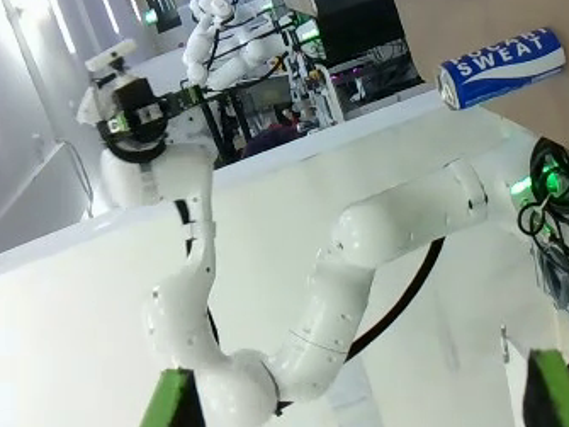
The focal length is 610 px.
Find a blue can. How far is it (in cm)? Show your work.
Position in the image: (525, 58)
Edges: (492, 46), (509, 91)
Size in pixels = √((509 - 492)² + (91 - 46)²) = 48 px
Physical size ≈ 4.9 cm
Depth = focal length · physical size / size in pixels = 610 · 4.9 / 48 = 62.3 cm
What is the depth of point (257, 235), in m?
2.02
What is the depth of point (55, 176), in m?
3.65
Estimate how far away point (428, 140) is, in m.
2.02
